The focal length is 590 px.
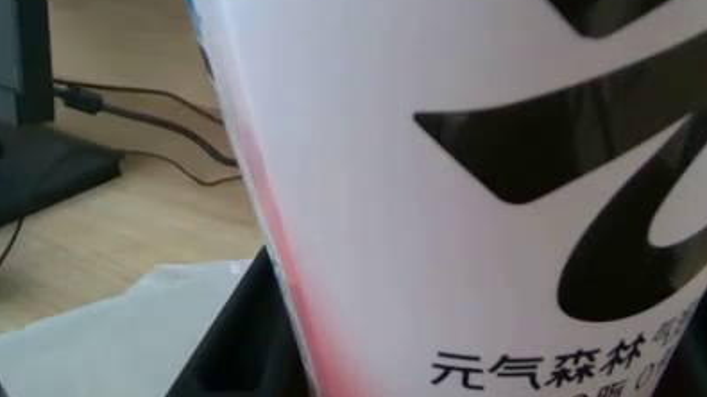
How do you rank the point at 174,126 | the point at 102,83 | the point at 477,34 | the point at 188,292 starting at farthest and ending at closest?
1. the point at 102,83
2. the point at 174,126
3. the point at 188,292
4. the point at 477,34

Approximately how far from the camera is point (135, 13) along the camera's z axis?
607 millimetres

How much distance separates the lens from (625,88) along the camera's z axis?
0.149ft

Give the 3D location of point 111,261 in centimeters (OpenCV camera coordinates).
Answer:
(-14.9, 4.1, 38.7)

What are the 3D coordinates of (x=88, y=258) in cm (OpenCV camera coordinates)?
(-16.5, 3.9, 39.2)

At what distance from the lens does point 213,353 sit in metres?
0.085

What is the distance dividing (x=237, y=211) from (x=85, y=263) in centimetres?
10.1

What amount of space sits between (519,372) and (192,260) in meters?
0.338

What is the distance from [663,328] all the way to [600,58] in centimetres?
3.9

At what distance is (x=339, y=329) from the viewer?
0.222ft

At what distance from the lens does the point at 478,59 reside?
0.044m

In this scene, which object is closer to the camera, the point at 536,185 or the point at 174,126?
the point at 536,185

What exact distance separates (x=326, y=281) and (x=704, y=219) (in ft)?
0.130

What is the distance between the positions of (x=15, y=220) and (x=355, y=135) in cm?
45.4

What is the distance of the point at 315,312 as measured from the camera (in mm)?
69

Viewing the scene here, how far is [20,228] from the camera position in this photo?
0.433m

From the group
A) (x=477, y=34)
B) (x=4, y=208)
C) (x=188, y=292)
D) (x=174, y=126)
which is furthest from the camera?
(x=174, y=126)

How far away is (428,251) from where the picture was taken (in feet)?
0.184

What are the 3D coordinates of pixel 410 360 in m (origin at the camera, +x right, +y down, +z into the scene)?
(0.007, 0.018, 0.066)

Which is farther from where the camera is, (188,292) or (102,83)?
(102,83)

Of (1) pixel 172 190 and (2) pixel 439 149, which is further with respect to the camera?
(1) pixel 172 190

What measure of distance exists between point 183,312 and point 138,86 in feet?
1.522

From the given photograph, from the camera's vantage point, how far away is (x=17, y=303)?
0.356m
